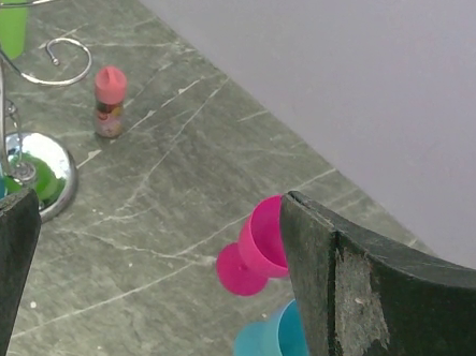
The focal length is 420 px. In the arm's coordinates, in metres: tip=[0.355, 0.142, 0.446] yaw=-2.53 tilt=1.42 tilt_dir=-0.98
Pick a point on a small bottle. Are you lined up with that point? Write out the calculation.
Small bottle: pixel (111, 80)
Spot straight below the gripper: (121, 338)
Error right in the image ≈ -0.038 m
Error up in the image ≈ 0.296 m
Image right, in the arm's axes = (cos(yaw), sin(yaw)) = (cos(-2.53), sin(-2.53)) = (-0.819, -0.574)
Image up, in the arm's axes = (-sin(yaw), cos(yaw)) = (0.574, -0.819)
Move = error right × image right + error up × image up = -0.038 × (-0.819, -0.574) + 0.296 × (0.574, -0.819) = (0.201, -0.221) m
New position = tip + move = (0.355, 0.142) + (0.201, -0.221) = (0.556, -0.079) m
Length of the move = √(0.201² + (-0.221)²) = 0.299 m
Lined up (within 0.02 m)? 0.299 ≥ 0.02, so no
